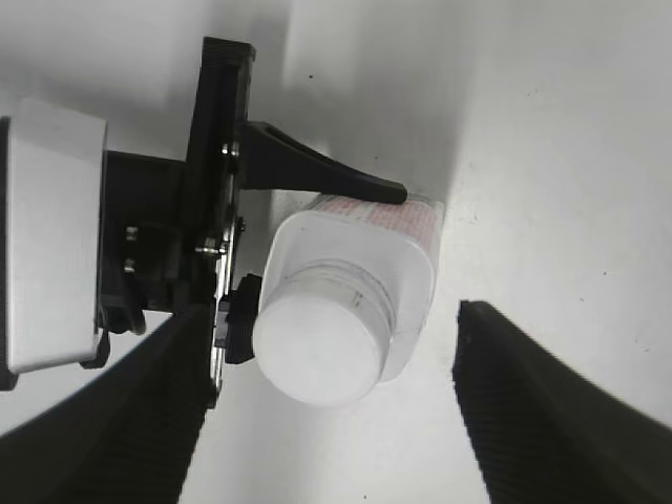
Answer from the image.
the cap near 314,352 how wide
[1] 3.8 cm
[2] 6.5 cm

1

